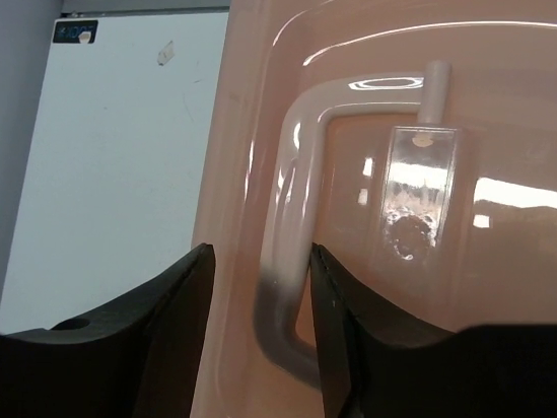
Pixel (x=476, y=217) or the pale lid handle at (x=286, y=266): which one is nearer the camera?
That's pixel (x=476, y=217).

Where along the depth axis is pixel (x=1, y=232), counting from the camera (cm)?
The camera is 65.7 centimeters from pixel (x=1, y=232).

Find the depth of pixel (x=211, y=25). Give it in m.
0.459 meters from the camera.

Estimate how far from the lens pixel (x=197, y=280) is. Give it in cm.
Pixel (x=197, y=280) sits about 11.6 centimeters away.

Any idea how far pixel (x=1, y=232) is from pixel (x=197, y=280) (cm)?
Somewhere around 69.7 centimeters.

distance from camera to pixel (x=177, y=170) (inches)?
The depth is 18.5 inches.

